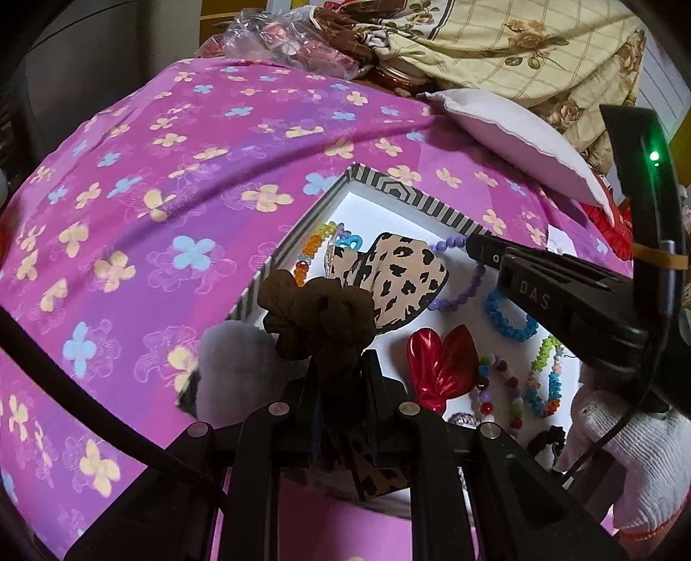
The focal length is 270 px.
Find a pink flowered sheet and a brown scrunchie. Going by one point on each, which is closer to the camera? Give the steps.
Pink flowered sheet: pixel (142, 228), depth ≈ 16.9 cm
Brown scrunchie: pixel (324, 322), depth ≈ 9.5 cm
Depths: 9.5 < 16.9
Answer: brown scrunchie
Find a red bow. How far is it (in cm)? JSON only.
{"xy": [442, 370], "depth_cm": 15.5}
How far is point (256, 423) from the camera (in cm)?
6.9
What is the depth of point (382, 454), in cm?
6.5
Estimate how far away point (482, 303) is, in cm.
21.4
